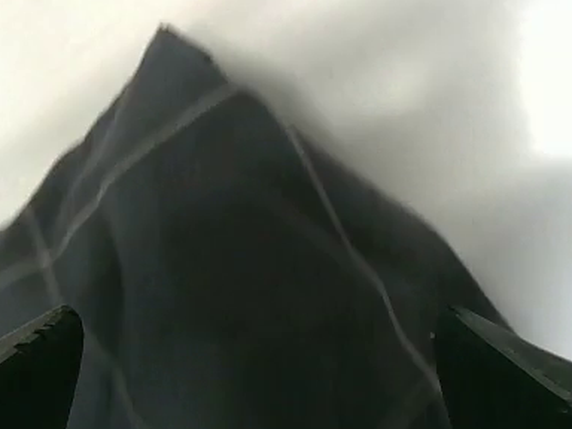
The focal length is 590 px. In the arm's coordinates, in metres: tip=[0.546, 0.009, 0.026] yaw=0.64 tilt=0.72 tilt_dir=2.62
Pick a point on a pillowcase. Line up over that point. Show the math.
Pillowcase: pixel (228, 361)
Where the gripper would land: (271, 306)
Error right in the image ≈ -0.011 m
Error up in the image ≈ -0.017 m
Image right, in the arm's axes = (cos(yaw), sin(yaw)) = (cos(0.64), sin(0.64)) = (0.802, 0.597)
Image up, in the arm's axes = (-sin(yaw), cos(yaw)) = (-0.597, 0.802)
Move = error right * image right + error up * image up = -0.011 * (0.802, 0.597) + (-0.017) * (-0.597, 0.802) = (0.001, -0.020) m
Goal = tip + move = (0.546, 0.009) + (0.001, -0.020) = (0.547, -0.011) m
Length of the move = sqrt(0.001^2 + (-0.020)^2) = 0.02002 m
Lined up already (within 0.02 m)? 0.02002 >= 0.02, so no
